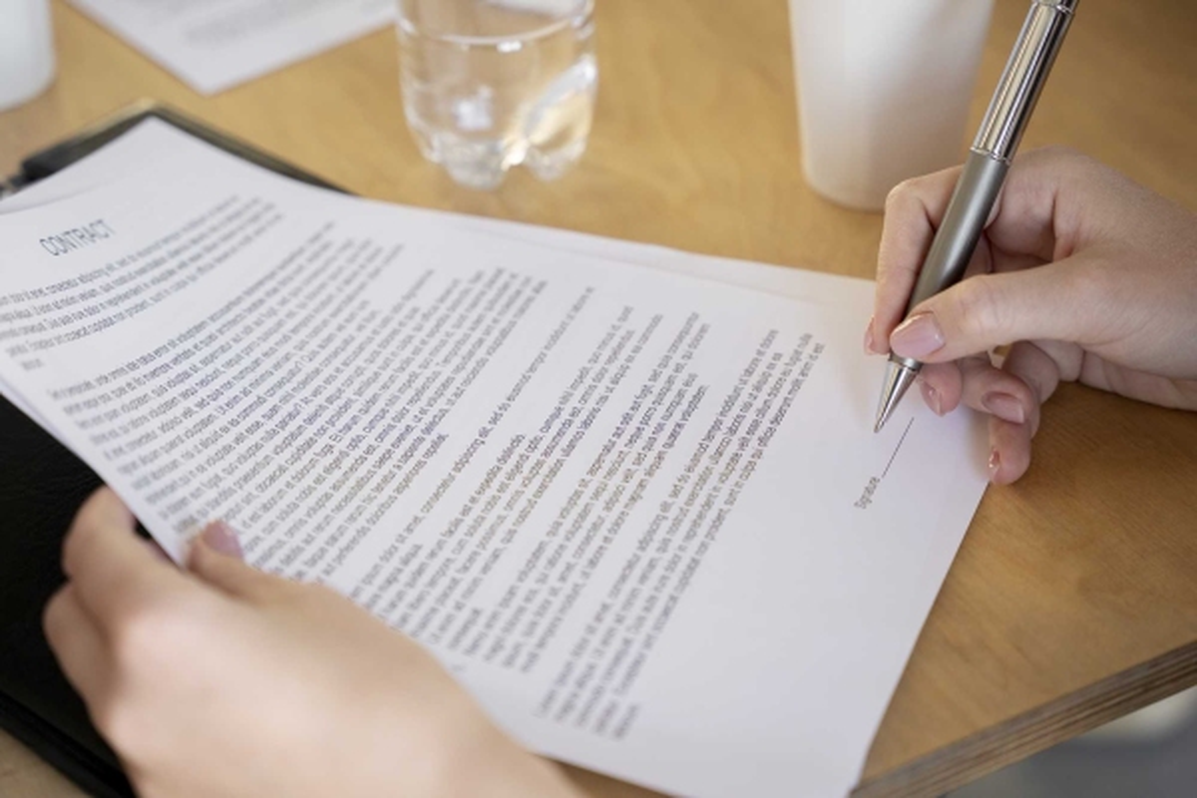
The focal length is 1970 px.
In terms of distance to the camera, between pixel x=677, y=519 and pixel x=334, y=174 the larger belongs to pixel x=334, y=174.
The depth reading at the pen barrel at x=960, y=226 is 52.1 cm.
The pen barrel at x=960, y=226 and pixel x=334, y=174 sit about 21.3 cm from each other.
